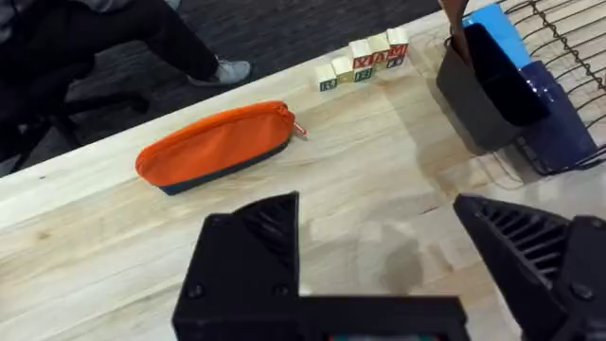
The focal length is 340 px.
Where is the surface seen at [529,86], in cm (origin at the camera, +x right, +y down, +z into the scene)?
(28.4, -10.8, 42.6)

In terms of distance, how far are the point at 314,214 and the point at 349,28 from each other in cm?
139.6

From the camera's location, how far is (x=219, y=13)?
1.733 metres

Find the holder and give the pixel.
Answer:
(492,90)

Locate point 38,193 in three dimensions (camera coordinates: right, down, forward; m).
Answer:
(-0.418, 0.032, 0.551)

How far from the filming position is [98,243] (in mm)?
521

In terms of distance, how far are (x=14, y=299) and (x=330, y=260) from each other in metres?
0.463

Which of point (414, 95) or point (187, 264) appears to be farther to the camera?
point (414, 95)

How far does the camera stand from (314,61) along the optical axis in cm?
60.3

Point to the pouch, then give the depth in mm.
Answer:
[219,146], 490 mm

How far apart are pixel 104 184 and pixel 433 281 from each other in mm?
520

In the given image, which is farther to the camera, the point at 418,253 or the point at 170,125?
the point at 170,125

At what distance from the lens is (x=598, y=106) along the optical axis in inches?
21.70

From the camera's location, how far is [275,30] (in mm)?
1684

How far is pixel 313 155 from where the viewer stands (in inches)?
21.60

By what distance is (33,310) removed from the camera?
0.496 m

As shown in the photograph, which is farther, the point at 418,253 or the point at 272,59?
the point at 272,59

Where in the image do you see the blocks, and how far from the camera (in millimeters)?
(365, 61), 546 millimeters

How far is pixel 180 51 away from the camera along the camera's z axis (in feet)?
4.150

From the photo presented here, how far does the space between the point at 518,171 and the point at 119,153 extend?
63.0 cm
